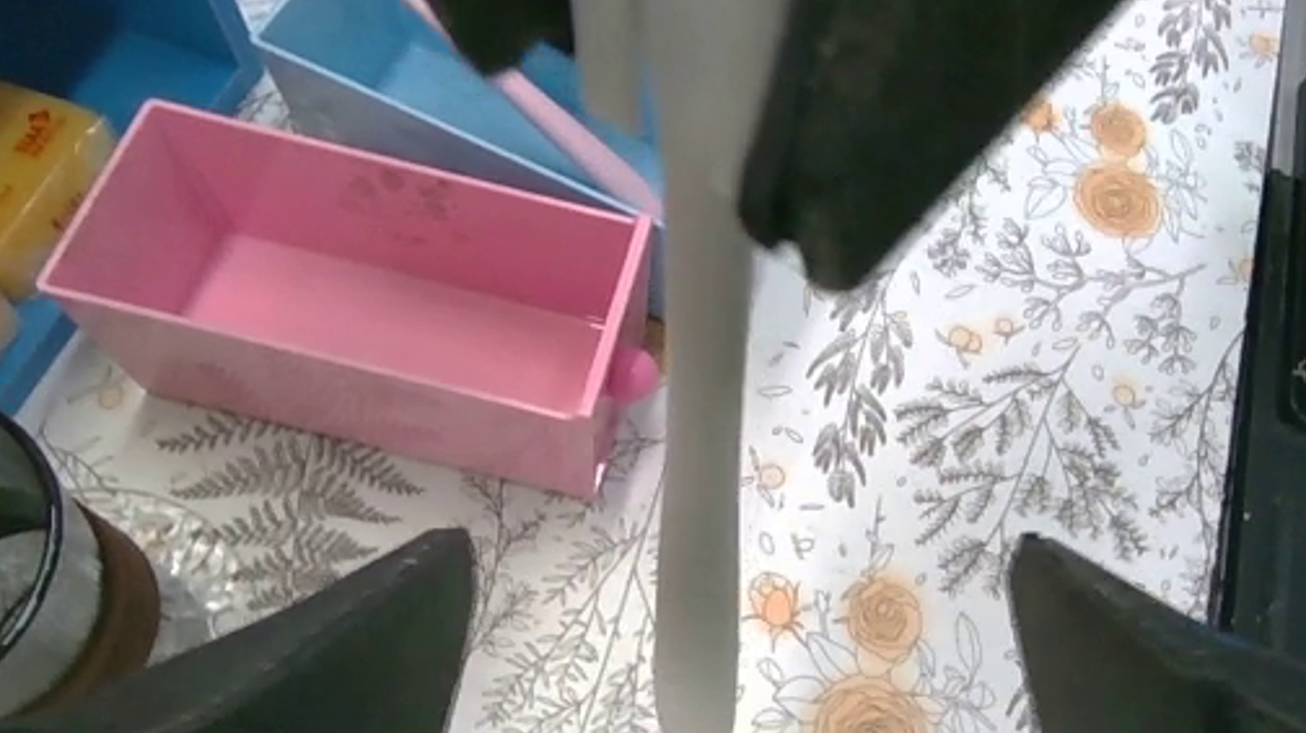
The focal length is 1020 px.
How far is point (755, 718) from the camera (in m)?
0.34
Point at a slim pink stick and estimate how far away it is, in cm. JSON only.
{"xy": [555, 125], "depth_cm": 38.1}
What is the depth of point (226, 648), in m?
0.10
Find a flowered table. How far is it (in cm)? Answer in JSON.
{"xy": [980, 322], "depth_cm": 41.2}
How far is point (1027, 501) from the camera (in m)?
0.38
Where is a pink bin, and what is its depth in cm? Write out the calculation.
Location: (358, 413)
Edge pixels: (71, 227), (652, 369)
Apparent span = sqrt((652 - 71)^2 + (369 - 227)^2) = 598 px
Physical span ≈ 18.0 cm
Depth = focal length * physical span / apparent span = 1020 * 18.0 / 598 = 30.7 cm
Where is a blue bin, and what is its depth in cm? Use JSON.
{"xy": [436, 91], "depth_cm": 41.9}
